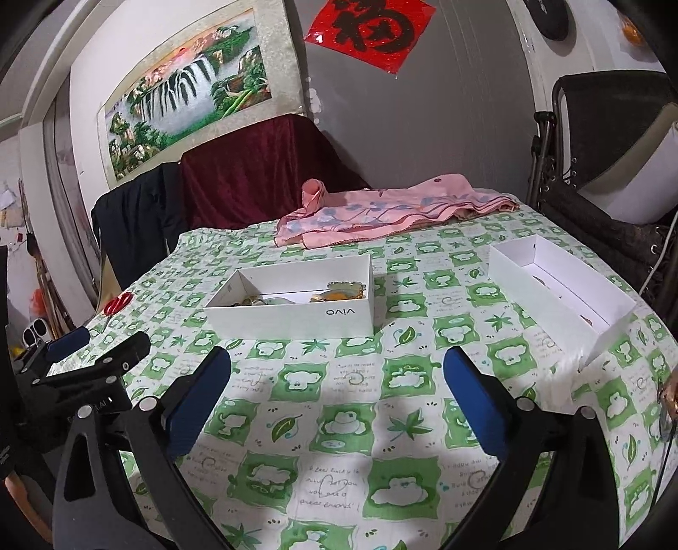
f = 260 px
Relative to the camera, the jewelry-filled white cardboard box at (293,312) is deeper than the green-and-white cloth-covered worktop at (339,422) by 76 mm.
The range from the camera to pixel (292,247) is 493 mm.
In terms of distance to the camera, between pixel (269,355) and pixel (408,241) the larger belongs to pixel (408,241).
Measured from the camera, pixel (368,230) is 469 mm away.
